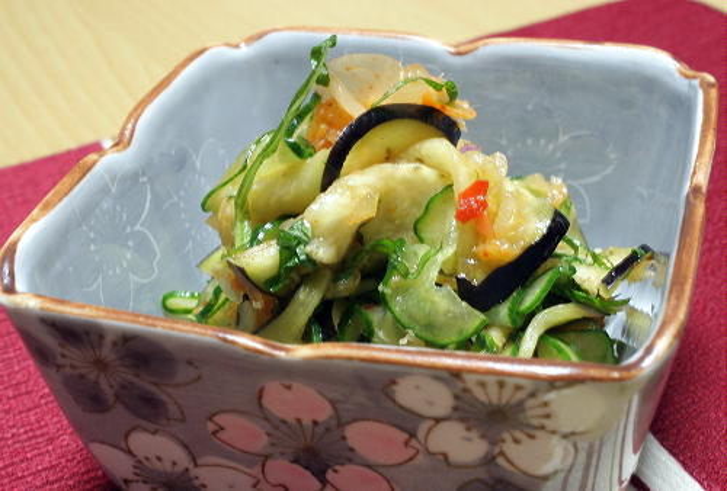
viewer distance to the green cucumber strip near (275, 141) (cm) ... 22.6
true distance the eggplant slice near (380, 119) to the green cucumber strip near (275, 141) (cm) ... 1.9
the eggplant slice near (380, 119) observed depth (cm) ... 22.0
